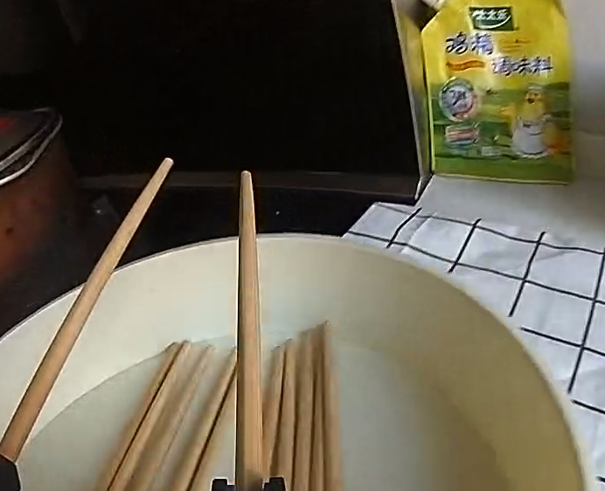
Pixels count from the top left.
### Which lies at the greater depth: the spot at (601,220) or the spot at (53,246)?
spot at (601,220)

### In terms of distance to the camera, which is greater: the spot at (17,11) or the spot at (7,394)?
spot at (17,11)

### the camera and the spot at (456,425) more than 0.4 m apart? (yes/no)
no

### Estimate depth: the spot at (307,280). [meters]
0.266

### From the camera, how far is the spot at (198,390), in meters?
0.262

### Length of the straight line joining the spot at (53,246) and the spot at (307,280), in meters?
0.149

